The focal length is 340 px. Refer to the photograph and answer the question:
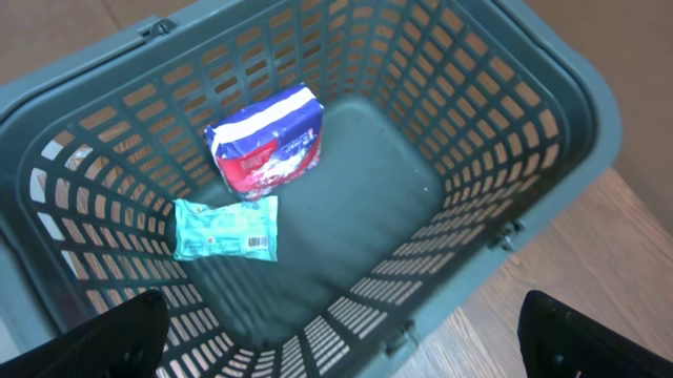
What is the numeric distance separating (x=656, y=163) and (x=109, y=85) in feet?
2.416

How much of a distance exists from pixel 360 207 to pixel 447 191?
12.5cm

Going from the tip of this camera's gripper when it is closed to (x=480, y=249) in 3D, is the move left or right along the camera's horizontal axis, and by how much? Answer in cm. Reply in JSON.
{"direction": "right", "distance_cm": 9.8}

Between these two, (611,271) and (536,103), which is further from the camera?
(611,271)

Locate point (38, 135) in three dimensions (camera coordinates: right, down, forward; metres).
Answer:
(-0.218, -0.040, 0.246)

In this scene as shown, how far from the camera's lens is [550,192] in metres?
0.243

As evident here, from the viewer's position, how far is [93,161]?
298 millimetres

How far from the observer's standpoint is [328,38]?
389 millimetres

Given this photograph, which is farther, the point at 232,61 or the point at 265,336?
the point at 265,336

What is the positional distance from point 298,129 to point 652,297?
0.599 m

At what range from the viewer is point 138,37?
0.814ft

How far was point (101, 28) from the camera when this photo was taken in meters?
0.515

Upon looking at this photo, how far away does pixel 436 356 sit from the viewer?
46.5 cm

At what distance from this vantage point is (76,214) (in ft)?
0.920

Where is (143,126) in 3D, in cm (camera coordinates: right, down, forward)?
(-17.9, -5.9, 31.2)

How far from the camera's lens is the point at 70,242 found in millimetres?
252

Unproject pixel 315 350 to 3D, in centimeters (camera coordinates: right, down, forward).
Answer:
(-1.9, 13.8, 29.4)

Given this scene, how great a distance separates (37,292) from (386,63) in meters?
0.415

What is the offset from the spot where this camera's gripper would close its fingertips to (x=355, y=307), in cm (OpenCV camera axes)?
(1.9, 8.2, 24.3)

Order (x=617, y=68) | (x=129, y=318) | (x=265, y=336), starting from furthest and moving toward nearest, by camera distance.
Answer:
(x=617, y=68)
(x=265, y=336)
(x=129, y=318)

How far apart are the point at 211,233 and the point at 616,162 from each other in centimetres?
66.7

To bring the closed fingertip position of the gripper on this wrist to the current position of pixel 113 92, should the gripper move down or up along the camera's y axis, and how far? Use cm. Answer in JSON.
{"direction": "up", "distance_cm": 11.0}

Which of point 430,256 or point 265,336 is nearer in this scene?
point 430,256

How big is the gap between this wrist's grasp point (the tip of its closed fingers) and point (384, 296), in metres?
0.214

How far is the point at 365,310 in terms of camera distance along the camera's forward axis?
0.299 meters

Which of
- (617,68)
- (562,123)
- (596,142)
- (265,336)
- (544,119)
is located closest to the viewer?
(596,142)

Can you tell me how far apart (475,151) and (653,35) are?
1.089 ft
